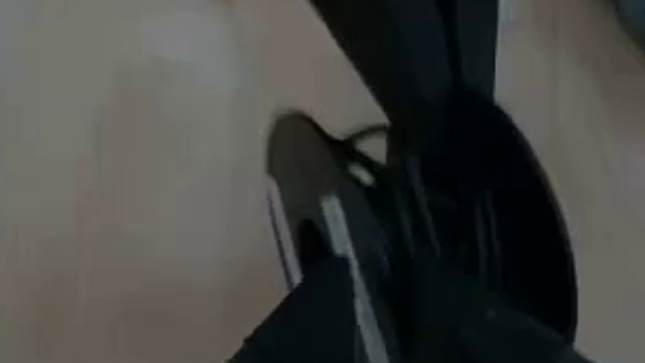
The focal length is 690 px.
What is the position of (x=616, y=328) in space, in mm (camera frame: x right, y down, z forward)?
(72, 36, 168)

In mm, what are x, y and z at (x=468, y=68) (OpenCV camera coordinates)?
(28, -21, 130)

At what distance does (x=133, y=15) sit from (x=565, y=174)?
0.164 m

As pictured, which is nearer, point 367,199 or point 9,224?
point 367,199

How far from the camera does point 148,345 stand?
0.169 m

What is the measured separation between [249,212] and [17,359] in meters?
0.070

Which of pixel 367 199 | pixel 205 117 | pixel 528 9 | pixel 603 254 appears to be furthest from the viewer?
pixel 528 9

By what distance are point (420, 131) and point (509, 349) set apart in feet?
0.209

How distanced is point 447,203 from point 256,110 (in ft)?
0.356

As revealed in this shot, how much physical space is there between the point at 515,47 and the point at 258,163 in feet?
0.329

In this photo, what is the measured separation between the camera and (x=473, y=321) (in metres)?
0.081

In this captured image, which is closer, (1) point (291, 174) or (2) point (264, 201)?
(1) point (291, 174)

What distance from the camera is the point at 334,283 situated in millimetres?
93

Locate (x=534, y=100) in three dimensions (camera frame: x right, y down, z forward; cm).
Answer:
(6.8, -2.6, 22.0)

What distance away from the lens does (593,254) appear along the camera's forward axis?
0.597 feet

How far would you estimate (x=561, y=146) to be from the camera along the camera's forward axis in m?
0.207

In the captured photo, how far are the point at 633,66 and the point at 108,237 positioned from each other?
177 mm

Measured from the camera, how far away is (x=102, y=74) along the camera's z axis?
23.4 cm

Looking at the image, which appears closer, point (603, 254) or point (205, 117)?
point (603, 254)

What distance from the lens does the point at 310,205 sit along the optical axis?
13.1 cm

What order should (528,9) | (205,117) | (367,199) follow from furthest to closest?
(528,9) > (205,117) > (367,199)

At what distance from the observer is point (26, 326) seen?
173mm

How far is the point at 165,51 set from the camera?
241mm
